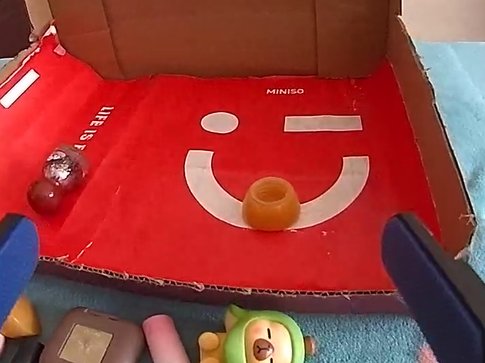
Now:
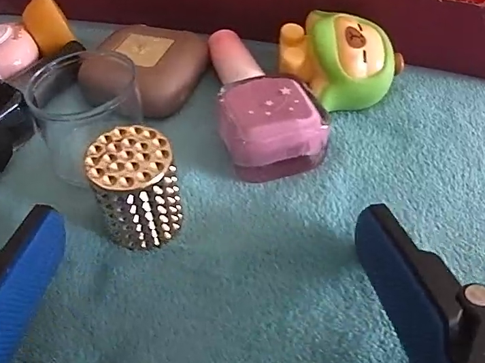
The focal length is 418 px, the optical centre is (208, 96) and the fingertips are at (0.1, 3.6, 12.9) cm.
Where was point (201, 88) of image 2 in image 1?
out of view
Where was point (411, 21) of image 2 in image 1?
[324, 307]
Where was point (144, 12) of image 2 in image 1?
[87, 281]
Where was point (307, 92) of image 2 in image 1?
out of view
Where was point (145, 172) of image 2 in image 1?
out of view
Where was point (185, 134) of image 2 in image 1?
out of view
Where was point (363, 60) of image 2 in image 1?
out of view
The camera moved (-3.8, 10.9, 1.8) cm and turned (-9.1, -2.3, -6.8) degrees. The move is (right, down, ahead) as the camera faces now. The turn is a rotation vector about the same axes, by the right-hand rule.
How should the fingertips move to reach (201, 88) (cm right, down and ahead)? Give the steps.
Same point in image 1: out of view, so can't triangulate
Depth: about 18.0 cm
Right of the camera = (x - centre x) * depth / focal length = (201 - 208) * 18.0 / 418 = -0.3 cm
Down from the camera = (y - centre y) * depth / focal length = (88 - 96) * 18.0 / 418 = -0.3 cm
Offset = (right, down, depth) - fingertips = (-0.3, -0.3, 18.0) - (0.1, 3.6, 12.9) = (-0.4, -3.9, 5.1) cm
Is that point where the fingertips would close? no
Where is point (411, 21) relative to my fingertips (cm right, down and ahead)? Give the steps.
Same point in image 1: (324, 307)
Lens distortion: too large to triangulate
Depth: about 16.6 cm
Right of the camera: about 8.9 cm
Down from the camera: about -3.3 cm
Offset = (right, down, depth) - fingertips = (8.9, -3.3, 16.6) - (0.1, 3.6, 12.9) = (8.8, -6.9, 3.7) cm
Is that point where the fingertips would close? no
